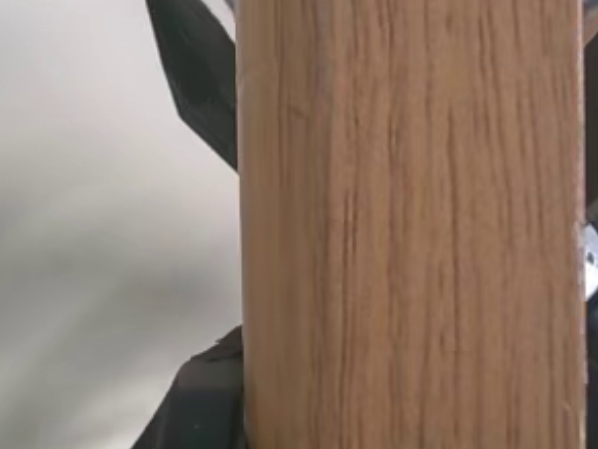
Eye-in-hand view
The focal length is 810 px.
camera to pixel 545,404 distance pls
1: 3.8 centimetres
2: 2.1 centimetres
3: 6.9 centimetres
4: 1.2 centimetres

3

camera to pixel 494,72 distance pls
1: 24.0 centimetres
2: 7.5 centimetres
3: 13.4 centimetres
4: 4.2 centimetres

2

camera to pixel 371,263 distance pls
1: 7.1 centimetres
2: 11.2 centimetres
3: 4.6 centimetres
4: 17.4 centimetres

1

camera to pixel 328,329 distance pls
1: 14.1 centimetres
2: 7.0 centimetres
3: 56.4 centimetres
4: 28.1 centimetres

2

camera to pixel 531,138 distance pls
1: 21.5 centimetres
2: 12.6 centimetres
3: 4.4 centimetres
4: 7.4 centimetres

4

camera to pixel 502,1 distance pls
1: 70.1 centimetres
2: 16.0 centimetres
3: 7.6 centimetres
4: 33.5 centimetres

3

Next, the distance between pixel 371,263 and pixel 533,318.

1.5 centimetres

What is the depth value of pixel 533,318?
1: 7.1 centimetres
2: 13.0 centimetres

1

